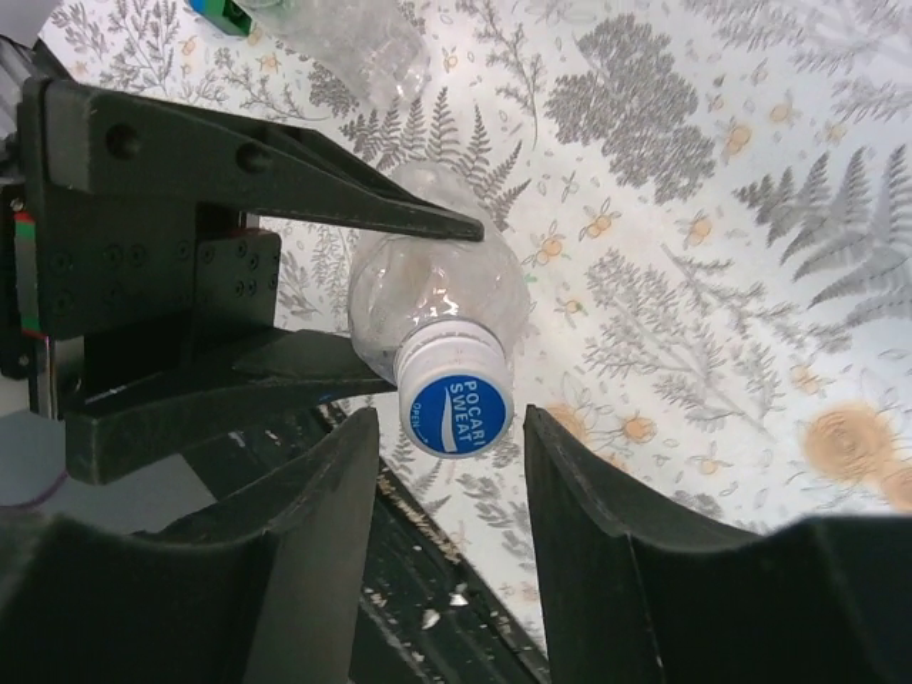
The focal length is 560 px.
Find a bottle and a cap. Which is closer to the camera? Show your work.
Bottle: at (438, 307), depth ~ 16.4 cm
Cap: at (451, 364), depth ~ 13.7 cm
Comparison: 13.7 < 16.4
Closer to the camera: cap
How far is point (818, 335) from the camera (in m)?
0.329
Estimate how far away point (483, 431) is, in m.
0.143
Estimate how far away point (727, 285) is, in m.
0.345
